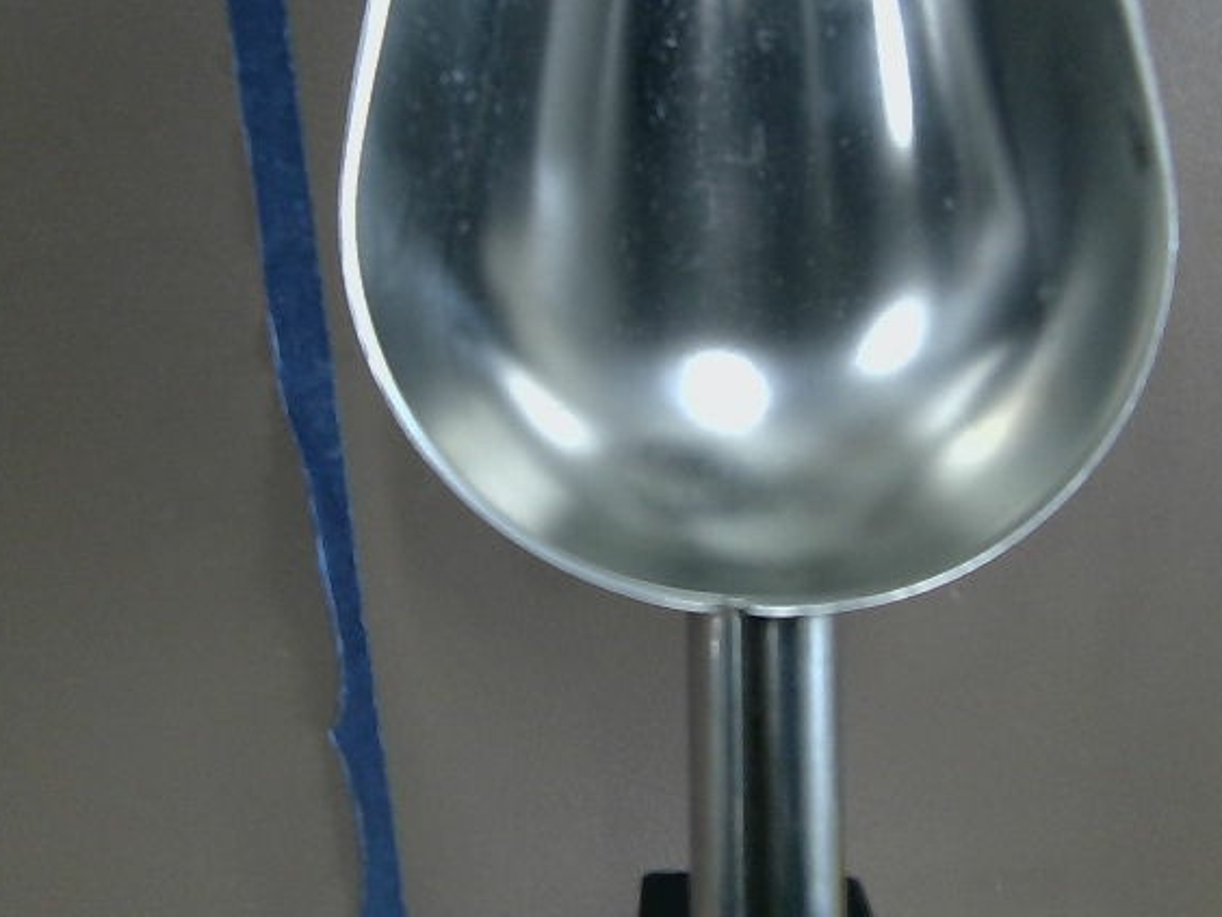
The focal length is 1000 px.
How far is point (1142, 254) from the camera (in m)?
0.152
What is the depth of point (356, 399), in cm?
18.4
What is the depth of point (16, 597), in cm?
18.3
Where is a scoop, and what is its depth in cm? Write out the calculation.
Location: (759, 207)
Opposite edges: (386, 396), (1136, 396)
Size in the image = 1136 − 386 = 750 px
True size ≈ 10.4 cm
Distance = focal length × true size ÷ size in the image = 1000 × 10.4 ÷ 750 = 13.9 cm
